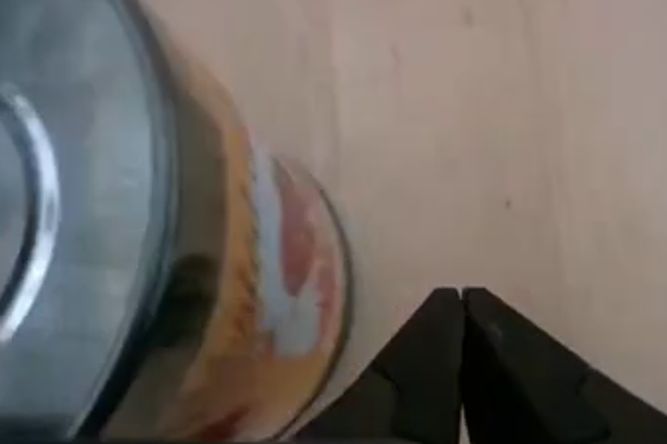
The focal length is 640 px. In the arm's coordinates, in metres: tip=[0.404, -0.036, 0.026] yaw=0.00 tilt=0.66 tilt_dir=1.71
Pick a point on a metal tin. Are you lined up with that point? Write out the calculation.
Metal tin: pixel (135, 316)
Spot straight below the gripper: (459, 335)
Gap right in the picture ≈ -0.030 m
Gap up in the picture ≈ -0.006 m (measured in the arm's xy plane; from this camera angle, the point appears above the landing spot)
Picture right, in the arm's axes = (cos(yaw), sin(yaw)) = (cos(0.00), sin(0.00)) = (1.000, 0.000)
Picture up, in the arm's axes = (-sin(yaw), cos(yaw)) = (0.000, 1.000)
Move = gap right × picture right + gap up × picture up = -0.030 × (1.000, 0.000) + (-0.006) × (0.000, 1.000) = (-0.030, -0.006) m
Goal = tip + move = (0.404, -0.036) + (-0.030, -0.006) = (0.374, -0.042) m
Distance to move = √((-0.030)² + (-0.006)²) = 0.031 m
Lined up (within 0.02 m)? 0.031 ≥ 0.02, so no
